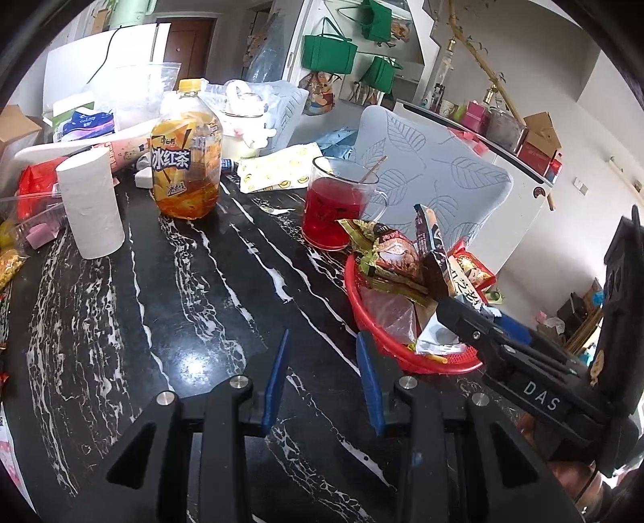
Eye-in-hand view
| depth at pixel <224, 467> (mm) | 42 |
| pixel <255, 313> distance from lens (mm) | 236 |
| pixel <401, 309> distance from viewpoint (mm) | 198 |
| pixel <494, 233> depth (mm) | 1245 |
| pixel <362, 164> range from camera (mm) | 620 |
| sensor-to-pixel <151, 323> distance (mm) | 193 |
| line length pixel <494, 233> to pixel <179, 99> (mm) | 1619 |
